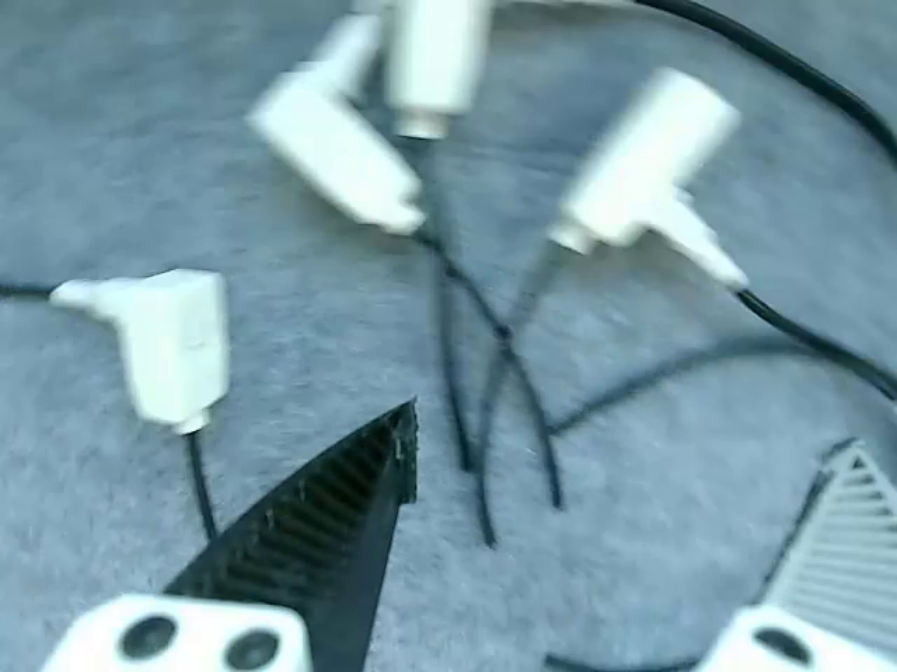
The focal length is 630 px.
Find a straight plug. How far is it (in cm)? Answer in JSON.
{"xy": [641, 157], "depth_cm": 17.7}
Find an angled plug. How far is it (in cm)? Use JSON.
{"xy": [174, 342], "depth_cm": 20.5}
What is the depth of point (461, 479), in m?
0.242
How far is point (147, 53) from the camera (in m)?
0.206
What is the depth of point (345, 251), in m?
0.219
